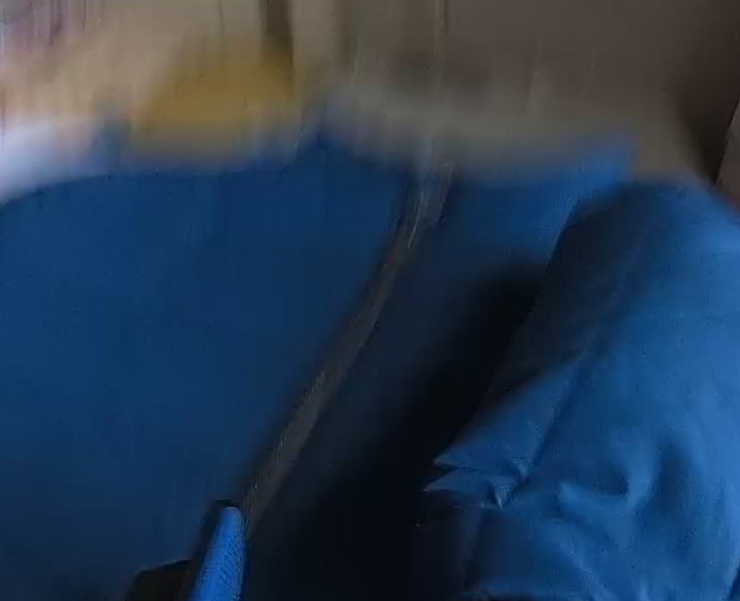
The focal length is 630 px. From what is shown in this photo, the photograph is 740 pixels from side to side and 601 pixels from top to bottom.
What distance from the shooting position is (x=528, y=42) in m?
0.94

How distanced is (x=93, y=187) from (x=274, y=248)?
13.1cm

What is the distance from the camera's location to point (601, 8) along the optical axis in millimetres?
881

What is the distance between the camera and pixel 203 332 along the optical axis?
242mm

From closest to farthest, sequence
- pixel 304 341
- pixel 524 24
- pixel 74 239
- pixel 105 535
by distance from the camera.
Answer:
1. pixel 105 535
2. pixel 304 341
3. pixel 74 239
4. pixel 524 24

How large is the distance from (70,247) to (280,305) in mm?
123

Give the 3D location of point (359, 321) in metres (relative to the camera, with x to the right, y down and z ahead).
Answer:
(-0.004, 0.008, 0.243)

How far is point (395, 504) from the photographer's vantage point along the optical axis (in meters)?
0.18

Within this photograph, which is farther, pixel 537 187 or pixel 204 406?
pixel 537 187

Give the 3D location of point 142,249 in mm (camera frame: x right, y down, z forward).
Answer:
(-107, -25, 286)

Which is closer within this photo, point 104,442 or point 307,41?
point 104,442

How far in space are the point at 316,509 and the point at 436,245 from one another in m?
0.14

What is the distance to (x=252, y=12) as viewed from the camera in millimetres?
1000

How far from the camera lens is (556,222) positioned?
11.26 inches

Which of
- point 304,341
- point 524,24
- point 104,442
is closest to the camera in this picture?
point 104,442

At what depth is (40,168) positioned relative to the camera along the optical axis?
35.5 cm

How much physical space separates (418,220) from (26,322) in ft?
0.61

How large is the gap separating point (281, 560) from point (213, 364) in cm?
8.8

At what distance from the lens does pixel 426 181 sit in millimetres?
316

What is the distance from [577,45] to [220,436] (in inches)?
36.99

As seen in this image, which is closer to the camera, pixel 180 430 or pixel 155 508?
pixel 155 508

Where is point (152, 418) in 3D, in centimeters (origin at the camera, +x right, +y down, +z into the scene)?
(-7.5, 4.0, 20.7)

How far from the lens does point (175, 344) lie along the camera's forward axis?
0.775 ft
